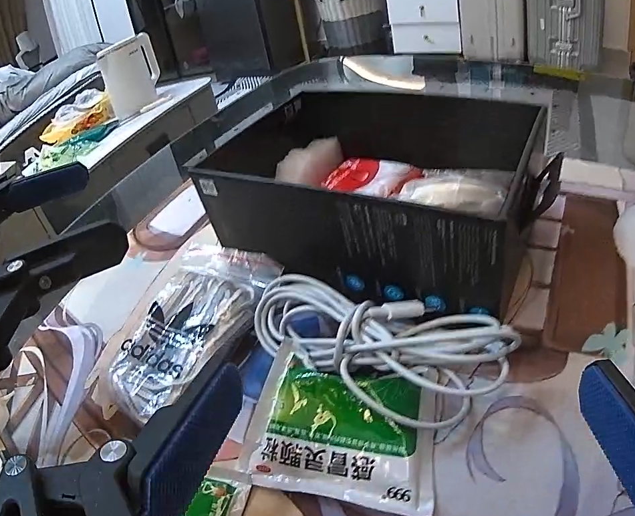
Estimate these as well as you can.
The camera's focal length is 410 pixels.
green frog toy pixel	Green frog toy not found
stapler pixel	Not in the image
Distance (the green-and-white medicine sachet near [345, 436], point [106, 252])	120 millimetres
